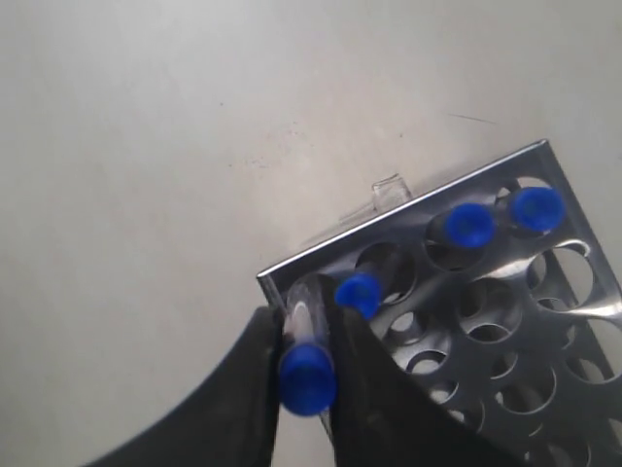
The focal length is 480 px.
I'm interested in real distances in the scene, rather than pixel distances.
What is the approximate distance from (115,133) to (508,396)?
224 millimetres

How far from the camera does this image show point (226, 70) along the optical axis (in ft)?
0.844

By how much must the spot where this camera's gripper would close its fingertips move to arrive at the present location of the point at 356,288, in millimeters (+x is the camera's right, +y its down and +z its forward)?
(13, -11, 12)

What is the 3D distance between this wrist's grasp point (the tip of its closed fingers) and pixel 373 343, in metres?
0.028

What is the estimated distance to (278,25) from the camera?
25.6cm

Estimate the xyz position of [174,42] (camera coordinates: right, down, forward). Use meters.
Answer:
(-0.073, -0.092, 0.260)

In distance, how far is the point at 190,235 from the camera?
0.256 m

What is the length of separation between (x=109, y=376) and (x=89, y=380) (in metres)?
0.011

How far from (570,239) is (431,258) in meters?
0.046

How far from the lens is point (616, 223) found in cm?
24.3

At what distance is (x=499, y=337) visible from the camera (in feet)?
0.534

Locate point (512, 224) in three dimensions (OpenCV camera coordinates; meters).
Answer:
(0.067, 0.004, 0.159)

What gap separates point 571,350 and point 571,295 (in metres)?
0.019

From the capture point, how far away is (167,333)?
25.5 centimetres

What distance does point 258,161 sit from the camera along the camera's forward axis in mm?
255

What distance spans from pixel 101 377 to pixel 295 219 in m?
0.134

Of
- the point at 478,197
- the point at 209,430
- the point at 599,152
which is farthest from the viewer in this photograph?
the point at 599,152

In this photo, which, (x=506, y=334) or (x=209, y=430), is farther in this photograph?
(x=506, y=334)

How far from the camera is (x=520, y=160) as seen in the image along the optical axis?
16.1 cm

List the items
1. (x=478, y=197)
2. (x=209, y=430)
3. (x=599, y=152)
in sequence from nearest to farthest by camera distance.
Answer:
(x=209, y=430)
(x=478, y=197)
(x=599, y=152)

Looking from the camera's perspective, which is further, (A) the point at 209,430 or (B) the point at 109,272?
(B) the point at 109,272

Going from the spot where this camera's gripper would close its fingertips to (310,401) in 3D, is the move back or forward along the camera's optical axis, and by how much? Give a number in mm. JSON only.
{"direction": "back", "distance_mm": 29}

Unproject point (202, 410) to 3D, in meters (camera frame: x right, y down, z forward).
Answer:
(-0.016, 0.030, 0.072)

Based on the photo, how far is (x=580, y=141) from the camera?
0.245 meters

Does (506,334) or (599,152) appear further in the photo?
(599,152)

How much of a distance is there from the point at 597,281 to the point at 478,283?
38 millimetres

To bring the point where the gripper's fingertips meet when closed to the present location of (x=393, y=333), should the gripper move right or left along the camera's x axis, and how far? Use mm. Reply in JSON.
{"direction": "right", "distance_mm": 29}
